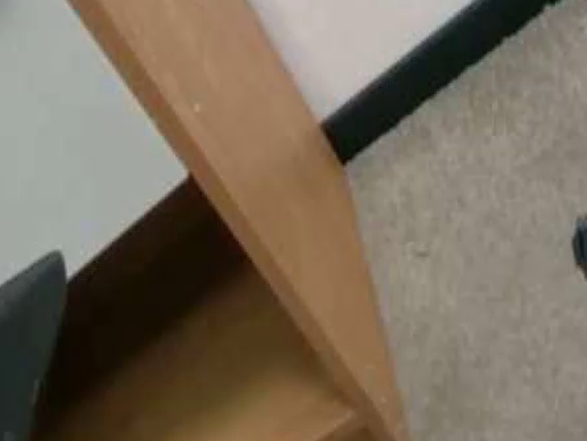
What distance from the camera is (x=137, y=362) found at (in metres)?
0.715

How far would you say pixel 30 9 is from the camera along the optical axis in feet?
1.080

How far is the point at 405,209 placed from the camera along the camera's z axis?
2.288 feet

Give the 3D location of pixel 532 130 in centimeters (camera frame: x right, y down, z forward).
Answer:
(24.3, -7.0, 65.7)

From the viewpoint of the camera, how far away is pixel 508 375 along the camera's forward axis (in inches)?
20.92

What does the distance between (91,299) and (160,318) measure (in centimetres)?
14.6

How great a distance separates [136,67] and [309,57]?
39.4cm

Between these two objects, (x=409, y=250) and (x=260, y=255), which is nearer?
(x=260, y=255)

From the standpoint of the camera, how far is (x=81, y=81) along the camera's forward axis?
0.354m

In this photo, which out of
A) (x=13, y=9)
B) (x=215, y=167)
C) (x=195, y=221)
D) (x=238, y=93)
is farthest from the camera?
(x=195, y=221)

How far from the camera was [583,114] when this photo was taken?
63.2 centimetres

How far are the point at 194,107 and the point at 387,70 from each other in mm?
396

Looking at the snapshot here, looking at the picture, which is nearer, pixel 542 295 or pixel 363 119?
pixel 542 295

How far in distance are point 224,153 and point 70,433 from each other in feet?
1.357

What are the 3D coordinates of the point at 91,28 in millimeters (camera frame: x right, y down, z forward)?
(-110, -79, 342)

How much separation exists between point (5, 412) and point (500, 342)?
50.6cm

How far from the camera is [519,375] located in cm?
52.7

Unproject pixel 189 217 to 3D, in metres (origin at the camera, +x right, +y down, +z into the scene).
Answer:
(-0.129, -0.004, 0.788)

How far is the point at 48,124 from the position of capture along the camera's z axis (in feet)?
1.187

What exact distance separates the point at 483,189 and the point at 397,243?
0.096m

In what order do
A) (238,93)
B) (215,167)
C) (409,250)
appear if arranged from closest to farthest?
(215,167) → (238,93) → (409,250)

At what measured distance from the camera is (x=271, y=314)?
0.635 metres
